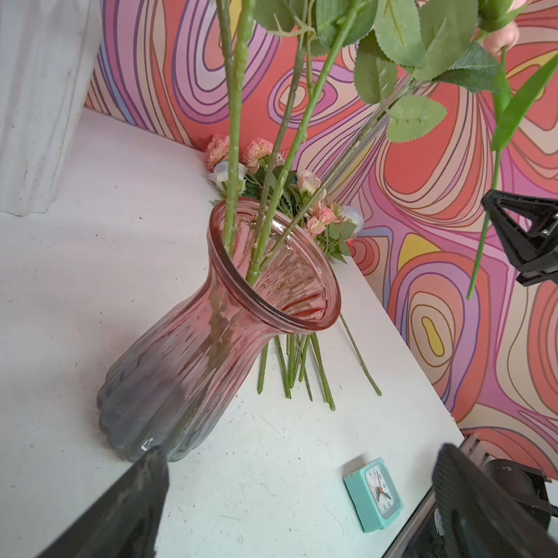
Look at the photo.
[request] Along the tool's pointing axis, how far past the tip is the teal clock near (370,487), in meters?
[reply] Approximately 0.186m.
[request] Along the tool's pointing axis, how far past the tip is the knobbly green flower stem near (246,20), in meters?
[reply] Approximately 0.097m.
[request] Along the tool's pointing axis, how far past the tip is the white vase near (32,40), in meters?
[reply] Approximately 0.232m.
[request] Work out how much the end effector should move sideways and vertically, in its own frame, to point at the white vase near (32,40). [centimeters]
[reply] The alignment correction needed for the white vase near (32,40) in gripper coordinates is 19.8cm left and 13.1cm up.
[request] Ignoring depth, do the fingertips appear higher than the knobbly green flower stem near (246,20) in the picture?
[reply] No.
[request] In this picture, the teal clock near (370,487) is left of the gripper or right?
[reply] Right, judging by the image.
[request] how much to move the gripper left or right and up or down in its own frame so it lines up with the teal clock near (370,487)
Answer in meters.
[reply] In the gripper's own frame, pointing the fingers straight at the teal clock near (370,487) calls for a shift of 0.088m right and 0.301m down.
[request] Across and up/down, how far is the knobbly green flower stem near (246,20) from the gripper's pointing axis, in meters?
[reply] To center the knobbly green flower stem near (246,20) on the tool axis, the gripper moves 0.020m left and 0.117m up.
